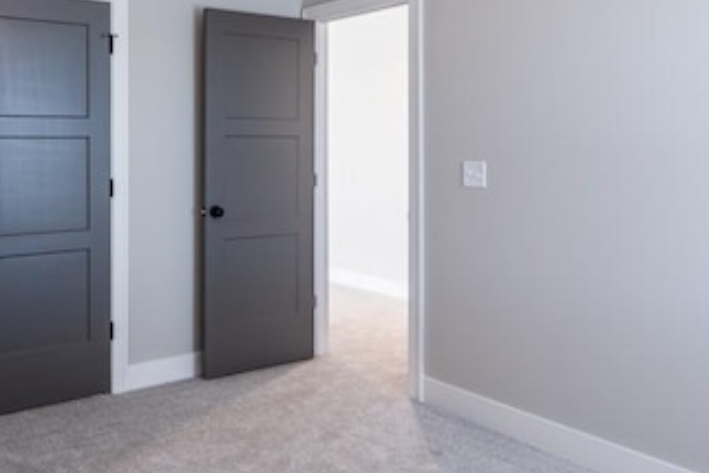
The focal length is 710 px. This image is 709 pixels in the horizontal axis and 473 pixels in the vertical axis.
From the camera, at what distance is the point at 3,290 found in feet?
10.6

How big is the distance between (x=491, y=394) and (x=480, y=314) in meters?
0.37

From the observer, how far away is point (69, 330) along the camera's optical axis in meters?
3.50

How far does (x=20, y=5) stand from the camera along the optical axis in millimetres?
3131

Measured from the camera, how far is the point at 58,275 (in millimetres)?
3428

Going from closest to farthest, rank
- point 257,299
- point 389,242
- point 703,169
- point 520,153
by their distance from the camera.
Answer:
1. point 703,169
2. point 520,153
3. point 257,299
4. point 389,242

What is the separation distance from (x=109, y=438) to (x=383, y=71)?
452cm

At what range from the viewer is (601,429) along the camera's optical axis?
3.25 m

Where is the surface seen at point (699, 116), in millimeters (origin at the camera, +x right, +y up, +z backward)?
(1227, 452, -2861)

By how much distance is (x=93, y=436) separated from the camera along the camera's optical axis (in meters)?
3.14

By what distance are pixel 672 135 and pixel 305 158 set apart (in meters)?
2.04

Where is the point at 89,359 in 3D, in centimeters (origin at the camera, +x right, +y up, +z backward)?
(-138, -64, -358)

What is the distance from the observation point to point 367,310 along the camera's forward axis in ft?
19.4

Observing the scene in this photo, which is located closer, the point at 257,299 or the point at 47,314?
the point at 47,314

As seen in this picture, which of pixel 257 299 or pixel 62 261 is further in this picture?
pixel 257 299

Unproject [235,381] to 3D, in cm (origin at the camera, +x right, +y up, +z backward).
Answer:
(-68, -81, -402)

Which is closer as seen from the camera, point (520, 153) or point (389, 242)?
point (520, 153)

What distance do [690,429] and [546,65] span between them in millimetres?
1536

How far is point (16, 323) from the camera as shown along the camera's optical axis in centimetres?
330

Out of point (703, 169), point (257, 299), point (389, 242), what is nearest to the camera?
point (703, 169)

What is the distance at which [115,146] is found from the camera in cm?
359

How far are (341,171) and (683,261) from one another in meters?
4.47

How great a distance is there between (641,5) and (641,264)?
1.01 m
